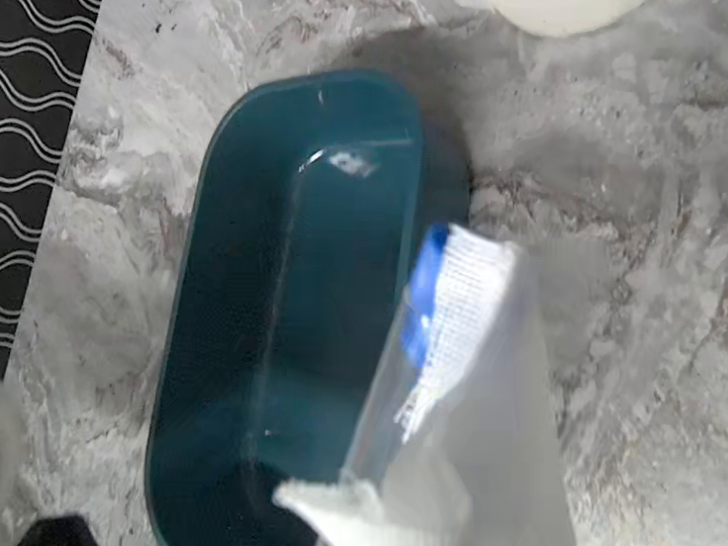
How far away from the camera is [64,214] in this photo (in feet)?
2.139

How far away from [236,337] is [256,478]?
7.9 centimetres

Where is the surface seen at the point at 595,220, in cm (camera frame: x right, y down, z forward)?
(11.0, -2.4, 30.4)

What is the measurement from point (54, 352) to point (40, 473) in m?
0.094

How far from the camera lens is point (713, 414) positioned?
0.259 m

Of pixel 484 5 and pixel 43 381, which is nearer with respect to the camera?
pixel 484 5

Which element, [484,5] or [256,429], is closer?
[484,5]

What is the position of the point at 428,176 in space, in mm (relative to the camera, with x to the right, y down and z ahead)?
(30, -42, 301)

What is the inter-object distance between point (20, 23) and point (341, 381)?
54.8cm

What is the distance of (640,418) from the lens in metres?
0.278

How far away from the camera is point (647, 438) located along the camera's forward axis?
276 mm

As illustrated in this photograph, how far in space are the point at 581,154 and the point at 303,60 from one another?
8.95 inches

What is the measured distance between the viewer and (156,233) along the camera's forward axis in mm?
546

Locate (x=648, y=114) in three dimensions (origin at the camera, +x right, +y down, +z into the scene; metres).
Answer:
(0.132, -0.069, 0.294)

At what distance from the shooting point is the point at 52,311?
634 mm

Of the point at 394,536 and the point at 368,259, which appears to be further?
the point at 368,259

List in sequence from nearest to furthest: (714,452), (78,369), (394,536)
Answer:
(394,536)
(714,452)
(78,369)

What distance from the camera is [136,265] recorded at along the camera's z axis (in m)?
0.557

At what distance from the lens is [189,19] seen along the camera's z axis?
1.870 ft

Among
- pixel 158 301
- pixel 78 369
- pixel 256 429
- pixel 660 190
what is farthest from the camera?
pixel 78 369

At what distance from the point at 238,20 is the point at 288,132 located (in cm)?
16.7

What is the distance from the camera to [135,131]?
59.7 cm

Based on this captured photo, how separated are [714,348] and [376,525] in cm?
22.6
